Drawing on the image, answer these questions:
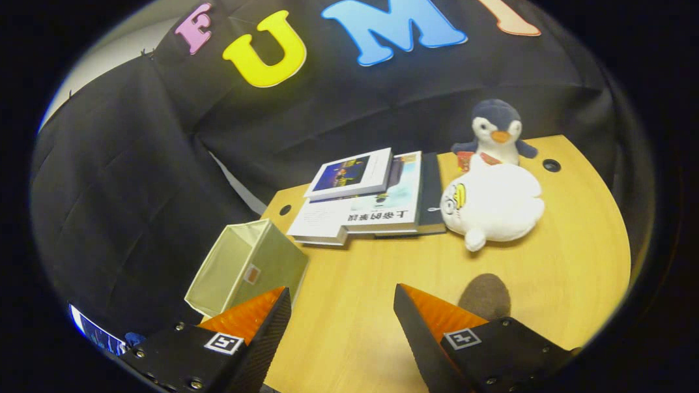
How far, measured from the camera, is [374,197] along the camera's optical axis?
1.609ft

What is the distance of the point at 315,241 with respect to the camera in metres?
0.506

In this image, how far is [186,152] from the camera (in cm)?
88.7

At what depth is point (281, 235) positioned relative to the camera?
46.1cm

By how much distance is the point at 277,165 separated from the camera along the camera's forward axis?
3.079ft

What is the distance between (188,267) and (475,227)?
120.0cm

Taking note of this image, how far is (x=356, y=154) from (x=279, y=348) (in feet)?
2.431

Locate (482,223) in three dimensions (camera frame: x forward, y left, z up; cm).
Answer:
(29.7, -21.6, -4.8)

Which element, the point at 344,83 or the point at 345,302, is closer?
the point at 345,302

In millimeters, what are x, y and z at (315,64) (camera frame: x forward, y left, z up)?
(561, 104, 493)

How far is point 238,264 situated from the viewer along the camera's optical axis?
52.4 cm

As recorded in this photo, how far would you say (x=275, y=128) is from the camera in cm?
79.7

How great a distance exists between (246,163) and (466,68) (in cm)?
103.6

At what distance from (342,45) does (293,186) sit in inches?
29.24

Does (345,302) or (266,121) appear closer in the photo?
(345,302)

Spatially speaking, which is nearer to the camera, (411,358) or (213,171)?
(411,358)

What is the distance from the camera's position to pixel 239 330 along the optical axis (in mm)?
76

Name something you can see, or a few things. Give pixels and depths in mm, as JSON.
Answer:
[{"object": "white plush", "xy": [492, 204], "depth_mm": 286}, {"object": "wooden table", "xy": [374, 302], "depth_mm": 360}, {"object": "storage box", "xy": [247, 268], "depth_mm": 351}, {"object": "penguin plush", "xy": [495, 133], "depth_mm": 301}]
